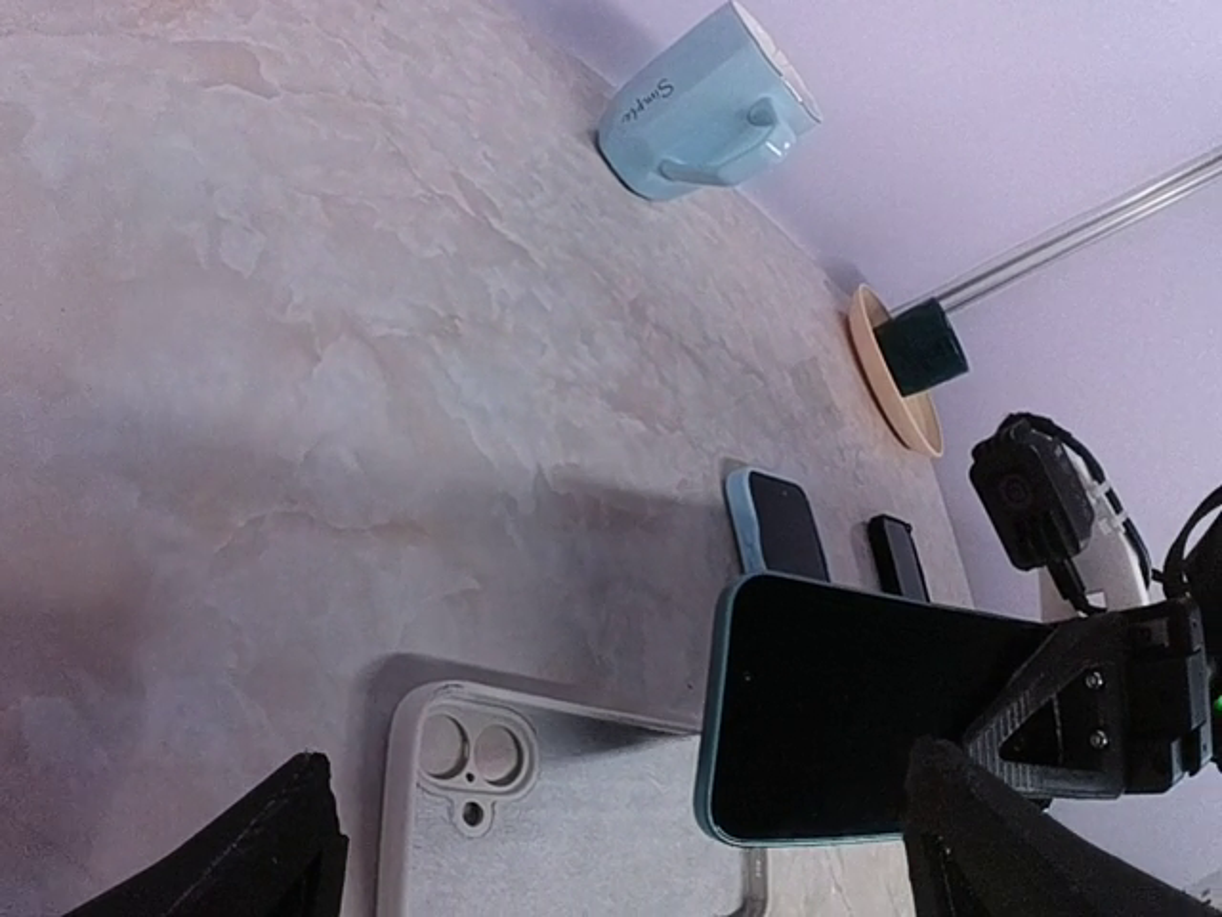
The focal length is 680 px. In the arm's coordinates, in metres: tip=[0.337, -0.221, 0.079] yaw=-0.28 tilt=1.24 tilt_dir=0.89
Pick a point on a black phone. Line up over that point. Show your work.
Black phone: pixel (888, 545)
Going straight down, the gripper lands at: (386, 807)
Gap right in the image ≈ 0.349 m
Gap up in the image ≈ 0.188 m
Image right, in the arm's axes = (cos(yaw), sin(yaw)) = (cos(-0.28), sin(-0.28)) = (0.961, -0.276)
Image up, in the arm's axes = (-sin(yaw), cos(yaw)) = (0.276, 0.961)
Move = gap right * image right + gap up * image up = 0.349 * (0.961, -0.276) + 0.188 * (0.276, 0.961) = (0.387, 0.084) m
Goal = tip + move = (0.337, -0.221) + (0.387, 0.084) = (0.724, -0.137) m
Distance to move = sqrt(0.387^2 + 0.084^2) = 0.396 m
Lined up before moving (within 0.02 m)? 0.396 >= 0.02, so no
